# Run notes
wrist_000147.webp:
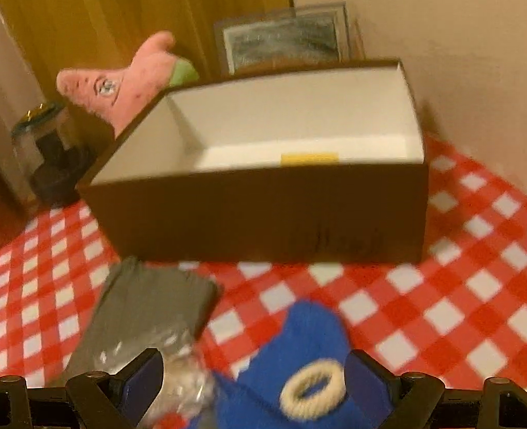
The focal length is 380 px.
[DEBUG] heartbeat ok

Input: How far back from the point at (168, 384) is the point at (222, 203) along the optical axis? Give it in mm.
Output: The point at (222, 203) is farther by 71 mm.
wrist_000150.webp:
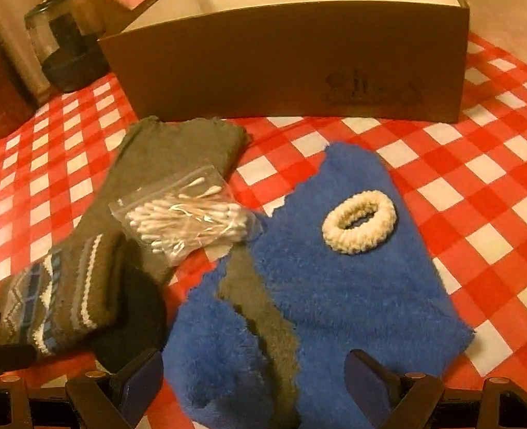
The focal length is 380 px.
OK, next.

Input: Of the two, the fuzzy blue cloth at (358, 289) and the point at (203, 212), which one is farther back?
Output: The point at (203, 212) is deeper.
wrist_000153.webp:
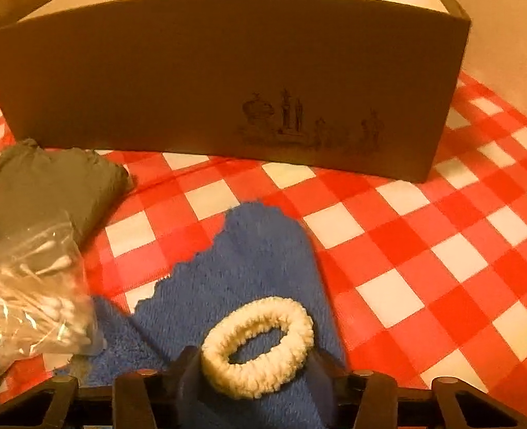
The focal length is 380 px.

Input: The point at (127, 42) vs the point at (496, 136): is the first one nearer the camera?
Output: Yes
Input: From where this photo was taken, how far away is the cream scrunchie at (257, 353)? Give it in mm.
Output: The depth is 160 mm.
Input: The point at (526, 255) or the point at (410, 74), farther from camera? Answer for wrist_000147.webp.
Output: The point at (410, 74) is further.
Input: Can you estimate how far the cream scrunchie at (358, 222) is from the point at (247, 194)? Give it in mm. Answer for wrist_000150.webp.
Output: roughly 97 mm
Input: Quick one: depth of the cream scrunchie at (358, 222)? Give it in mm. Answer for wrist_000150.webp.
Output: That's 267 mm.
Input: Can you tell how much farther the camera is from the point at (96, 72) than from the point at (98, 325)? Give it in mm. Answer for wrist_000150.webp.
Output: Close to 325 mm.
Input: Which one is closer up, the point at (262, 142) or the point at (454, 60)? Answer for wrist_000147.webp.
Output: The point at (454, 60) is closer.
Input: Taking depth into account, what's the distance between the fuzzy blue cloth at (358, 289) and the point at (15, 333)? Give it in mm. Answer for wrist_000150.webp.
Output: Looks like 255 mm.
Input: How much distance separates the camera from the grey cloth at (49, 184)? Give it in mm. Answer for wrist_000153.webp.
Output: I'd say 243 mm.
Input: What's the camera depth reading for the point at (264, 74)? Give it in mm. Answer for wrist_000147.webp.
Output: The point at (264, 74) sits about 506 mm away.
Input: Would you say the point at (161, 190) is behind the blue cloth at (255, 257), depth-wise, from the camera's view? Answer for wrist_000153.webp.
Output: Yes
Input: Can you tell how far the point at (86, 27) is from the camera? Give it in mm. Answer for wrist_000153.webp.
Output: 204 mm, roughly.
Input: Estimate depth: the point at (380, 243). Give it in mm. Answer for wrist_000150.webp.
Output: It's about 249 mm away.
